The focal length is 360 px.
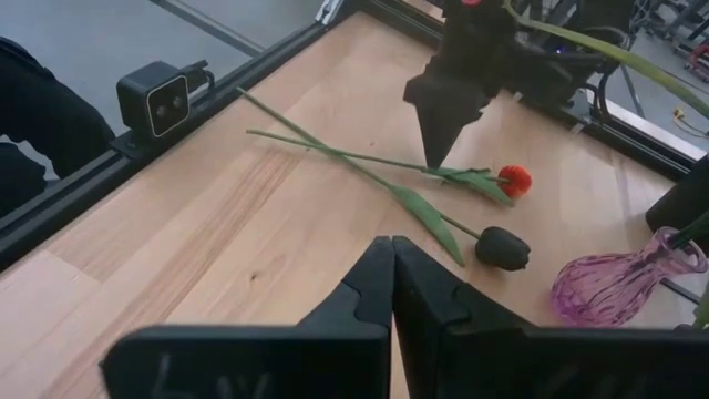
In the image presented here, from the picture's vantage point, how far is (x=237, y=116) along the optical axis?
35.1 centimetres

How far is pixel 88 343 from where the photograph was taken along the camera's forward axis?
7.95 inches

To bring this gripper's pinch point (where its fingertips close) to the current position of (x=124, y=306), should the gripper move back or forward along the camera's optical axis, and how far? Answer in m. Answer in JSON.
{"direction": "forward", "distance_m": 0.110}

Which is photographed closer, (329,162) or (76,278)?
(76,278)

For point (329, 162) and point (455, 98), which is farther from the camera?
point (329, 162)

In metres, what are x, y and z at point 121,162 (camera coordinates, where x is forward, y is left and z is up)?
(0.274, 0.177, 0.027)

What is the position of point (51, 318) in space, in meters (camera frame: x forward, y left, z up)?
(0.204, 0.171, -0.069)

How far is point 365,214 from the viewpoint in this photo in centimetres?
32.5

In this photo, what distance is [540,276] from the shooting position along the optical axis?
1.144ft

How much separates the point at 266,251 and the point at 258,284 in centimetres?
2.7

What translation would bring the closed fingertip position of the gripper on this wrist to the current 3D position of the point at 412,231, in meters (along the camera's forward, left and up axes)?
(0.222, -0.044, -0.012)

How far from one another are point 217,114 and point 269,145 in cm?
6.0

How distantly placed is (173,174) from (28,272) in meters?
0.109

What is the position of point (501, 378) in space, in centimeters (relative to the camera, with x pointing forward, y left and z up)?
(4.4, -1.8, -2.2)

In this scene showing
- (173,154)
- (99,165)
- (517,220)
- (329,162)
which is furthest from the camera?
(517,220)

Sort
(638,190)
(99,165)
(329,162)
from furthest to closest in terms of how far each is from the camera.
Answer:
(638,190) > (329,162) > (99,165)

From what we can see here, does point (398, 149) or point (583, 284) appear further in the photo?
point (398, 149)

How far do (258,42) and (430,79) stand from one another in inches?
69.06

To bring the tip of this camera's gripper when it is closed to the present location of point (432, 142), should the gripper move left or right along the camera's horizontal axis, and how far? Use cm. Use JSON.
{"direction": "right", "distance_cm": 6.4}

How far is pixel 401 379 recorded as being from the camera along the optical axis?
245mm

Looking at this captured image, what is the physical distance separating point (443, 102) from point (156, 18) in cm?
187.9

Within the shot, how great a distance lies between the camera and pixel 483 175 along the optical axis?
0.402 meters

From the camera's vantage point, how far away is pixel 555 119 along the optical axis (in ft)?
1.847

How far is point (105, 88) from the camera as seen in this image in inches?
52.88

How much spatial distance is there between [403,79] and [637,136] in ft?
1.336

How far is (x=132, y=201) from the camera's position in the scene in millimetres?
263

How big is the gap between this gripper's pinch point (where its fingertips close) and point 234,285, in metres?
0.172
